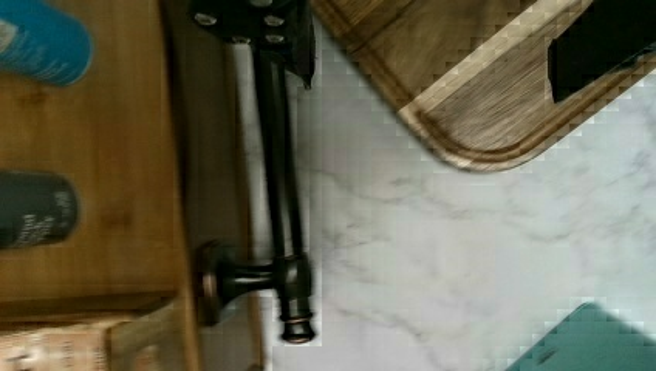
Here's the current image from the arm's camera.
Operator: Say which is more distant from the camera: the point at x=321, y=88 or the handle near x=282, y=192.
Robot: It's the point at x=321, y=88.
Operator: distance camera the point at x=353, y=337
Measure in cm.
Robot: Around 38.2 centimetres.
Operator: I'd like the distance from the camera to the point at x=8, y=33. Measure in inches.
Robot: Its depth is about 8.5 inches.
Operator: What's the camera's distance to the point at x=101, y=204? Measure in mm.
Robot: 273 millimetres or so.
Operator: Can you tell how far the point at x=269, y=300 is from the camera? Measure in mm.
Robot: 390 millimetres from the camera.
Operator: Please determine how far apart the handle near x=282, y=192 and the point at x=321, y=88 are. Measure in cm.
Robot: Straight line: 11.7 centimetres.
